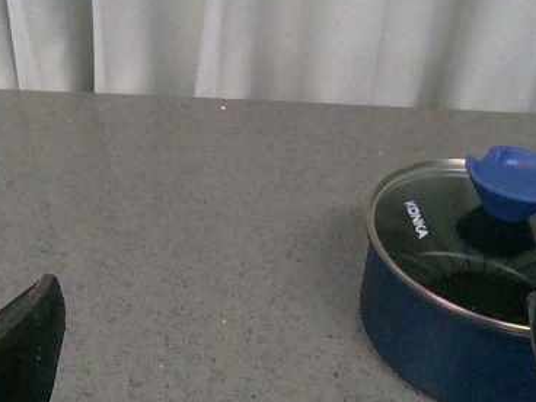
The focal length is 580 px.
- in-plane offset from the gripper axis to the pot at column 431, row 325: 0.102 m to the right, then 0.168 m down.
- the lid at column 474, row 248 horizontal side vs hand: Right.
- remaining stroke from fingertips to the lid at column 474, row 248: 0.210 m.
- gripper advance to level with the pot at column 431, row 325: 0.166 m.
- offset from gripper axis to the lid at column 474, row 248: 0.137 m to the right, then 0.147 m down.
